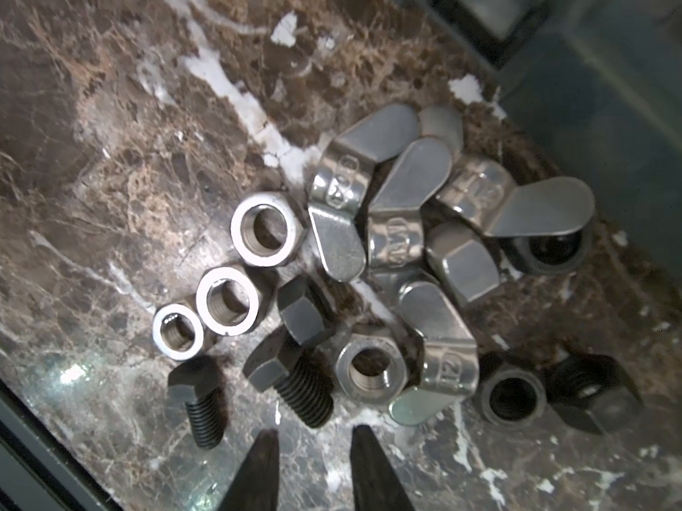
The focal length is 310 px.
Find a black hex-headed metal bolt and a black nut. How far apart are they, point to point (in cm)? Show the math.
Black hex-headed metal bolt: at (193, 380), depth ≈ 11.3 cm
Black nut: at (595, 401), depth ≈ 8.9 cm
Difference in the image plane ≈ 12.6 cm
Depth difference = 11.3 - 8.9 = 2.4 cm
Total distance = √(difference in the image plane² + depth difference²) = √(12.6² + 2.4²) = 12.8 cm
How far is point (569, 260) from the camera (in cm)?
9.2
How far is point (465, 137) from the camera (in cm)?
10.2
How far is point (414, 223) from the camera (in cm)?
9.3
